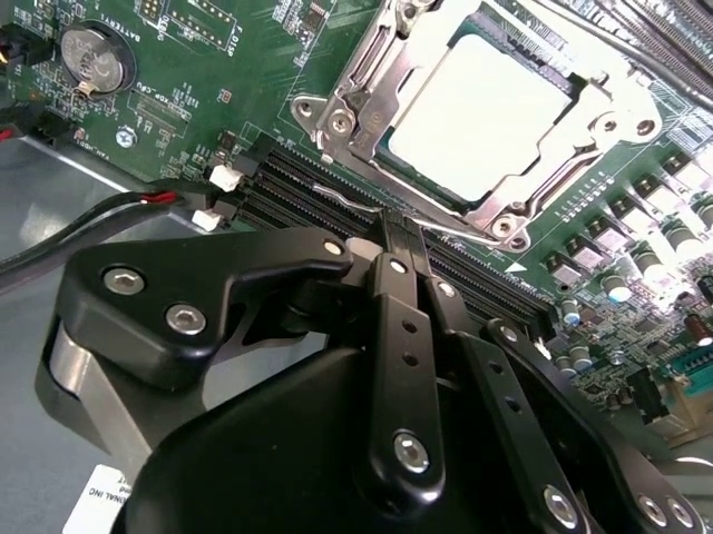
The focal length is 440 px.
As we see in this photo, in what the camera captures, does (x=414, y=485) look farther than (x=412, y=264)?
No

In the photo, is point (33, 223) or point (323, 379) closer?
point (323, 379)

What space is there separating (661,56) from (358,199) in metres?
0.102

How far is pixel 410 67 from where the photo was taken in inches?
5.08

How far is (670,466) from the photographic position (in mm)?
185

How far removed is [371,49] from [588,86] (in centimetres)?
6.4

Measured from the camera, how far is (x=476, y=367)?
0.299 ft

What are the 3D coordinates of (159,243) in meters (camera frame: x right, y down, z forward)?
(-0.039, -0.004, 0.087)

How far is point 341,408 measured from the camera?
74 millimetres

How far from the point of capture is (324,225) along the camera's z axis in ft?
0.569

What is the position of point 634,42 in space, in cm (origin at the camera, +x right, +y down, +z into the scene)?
(7.8, -6.2, 12.2)

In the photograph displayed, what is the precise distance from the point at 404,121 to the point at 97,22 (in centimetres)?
10.3

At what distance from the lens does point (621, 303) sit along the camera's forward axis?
7.23 inches

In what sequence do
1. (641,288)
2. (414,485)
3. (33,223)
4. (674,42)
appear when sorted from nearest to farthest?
(414,485)
(674,42)
(33,223)
(641,288)

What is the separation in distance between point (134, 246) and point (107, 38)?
94 millimetres

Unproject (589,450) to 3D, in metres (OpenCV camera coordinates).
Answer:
(0.048, 0.038, 0.089)

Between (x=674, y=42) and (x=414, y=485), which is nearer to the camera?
(x=414, y=485)

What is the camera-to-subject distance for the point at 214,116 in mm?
154

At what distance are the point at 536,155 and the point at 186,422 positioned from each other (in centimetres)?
12.8

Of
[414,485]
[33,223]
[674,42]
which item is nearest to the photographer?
[414,485]

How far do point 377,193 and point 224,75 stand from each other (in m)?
0.066

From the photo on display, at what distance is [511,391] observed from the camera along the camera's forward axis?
8.7cm

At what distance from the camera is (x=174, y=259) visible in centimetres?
8.4
